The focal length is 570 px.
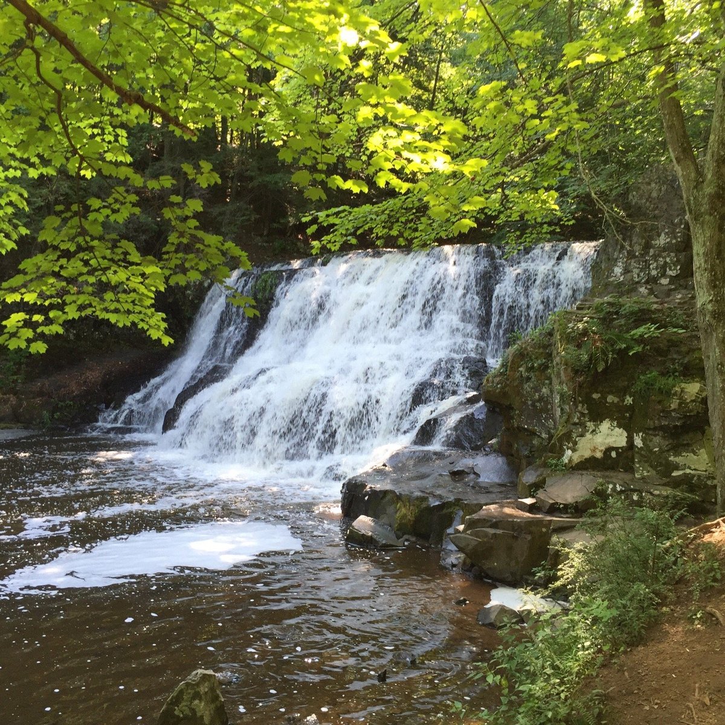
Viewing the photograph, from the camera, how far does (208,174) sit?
142 inches

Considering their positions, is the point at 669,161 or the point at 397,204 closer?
the point at 397,204

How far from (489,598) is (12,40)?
18.7 feet

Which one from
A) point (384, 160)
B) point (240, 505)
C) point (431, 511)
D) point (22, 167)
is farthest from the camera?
point (240, 505)

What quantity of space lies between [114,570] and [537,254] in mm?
10589

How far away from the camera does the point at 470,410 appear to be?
9695 mm

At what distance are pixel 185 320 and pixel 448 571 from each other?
51.1 ft

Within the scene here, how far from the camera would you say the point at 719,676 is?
9.48 ft

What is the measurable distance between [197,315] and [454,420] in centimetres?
1238

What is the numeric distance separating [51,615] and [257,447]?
7015 mm

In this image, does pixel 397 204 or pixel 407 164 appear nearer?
pixel 407 164

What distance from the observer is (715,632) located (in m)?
3.17

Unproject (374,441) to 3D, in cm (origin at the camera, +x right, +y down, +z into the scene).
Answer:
(24, 152, 1085)

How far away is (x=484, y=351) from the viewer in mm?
12195

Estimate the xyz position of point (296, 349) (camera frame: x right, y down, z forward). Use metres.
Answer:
(-1.77, -0.35, 15.37)

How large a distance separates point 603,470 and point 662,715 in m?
3.90

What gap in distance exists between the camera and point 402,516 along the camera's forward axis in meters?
7.36

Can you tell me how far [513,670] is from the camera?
3.35 metres

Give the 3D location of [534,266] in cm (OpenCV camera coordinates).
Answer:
(382, -213, 1264)

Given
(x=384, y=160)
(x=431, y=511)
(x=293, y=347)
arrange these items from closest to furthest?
(x=384, y=160), (x=431, y=511), (x=293, y=347)

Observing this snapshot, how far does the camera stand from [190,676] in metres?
3.51

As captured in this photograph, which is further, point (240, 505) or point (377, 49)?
point (240, 505)

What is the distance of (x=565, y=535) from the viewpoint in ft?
18.1
